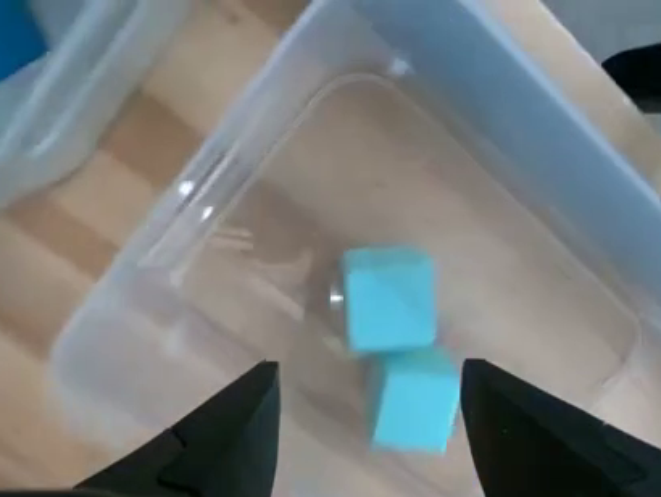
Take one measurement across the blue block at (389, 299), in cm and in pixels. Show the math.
Actual size ≈ 3.0 cm
Endpoints: (346, 302), (434, 296)
Apparent size = √((434 − 346)² + (302 − 296)²) = 88 px
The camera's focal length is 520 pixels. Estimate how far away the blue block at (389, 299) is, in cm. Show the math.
Depth = focal length × actual size / apparent size = 520 × 3.0 / 88 = 17.7 cm
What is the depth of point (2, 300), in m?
0.208
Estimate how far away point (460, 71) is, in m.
0.186
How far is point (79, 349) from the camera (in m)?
0.217
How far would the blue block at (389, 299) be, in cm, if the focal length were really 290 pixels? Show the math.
Depth = focal length × actual size / apparent size = 290 × 3.0 / 88 = 9.9 cm
